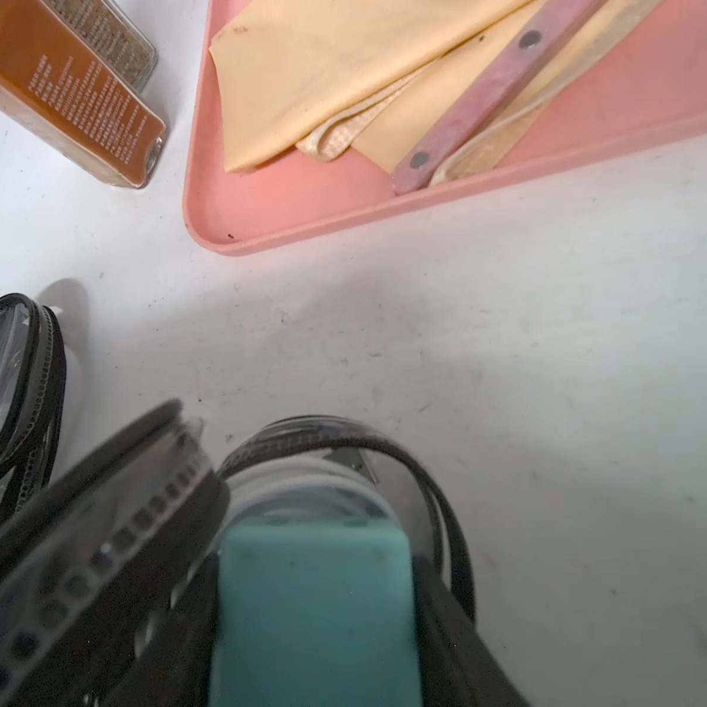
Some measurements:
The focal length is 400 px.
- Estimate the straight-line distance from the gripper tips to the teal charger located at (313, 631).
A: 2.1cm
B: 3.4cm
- A: 2.1cm
